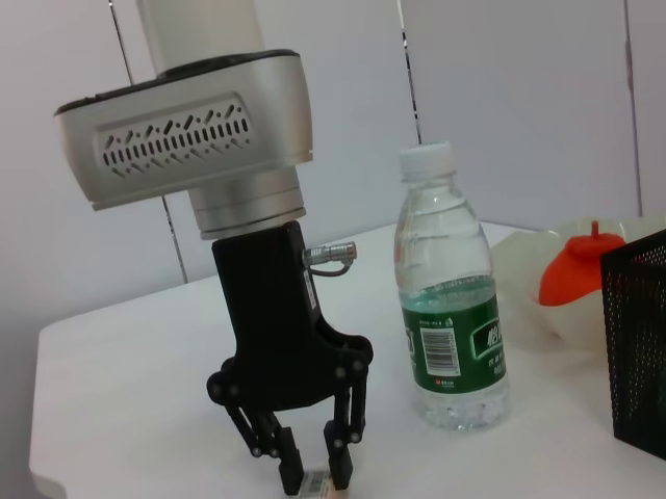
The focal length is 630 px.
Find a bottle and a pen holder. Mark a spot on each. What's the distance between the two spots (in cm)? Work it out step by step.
Bottle: pixel (444, 280), depth ≈ 37.1 cm
Pen holder: pixel (632, 269), depth ≈ 32.1 cm
Offset across the image ≈ 8.6 cm
Depth offset = 37.1 - 32.1 = 5.0 cm
Straight-line distance = sqrt(offset across the image^2 + depth offset^2) = sqrt(8.6^2 + 5.0^2) = 9.9 cm
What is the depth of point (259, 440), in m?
0.342
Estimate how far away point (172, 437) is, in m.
0.460
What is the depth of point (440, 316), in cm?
37.4
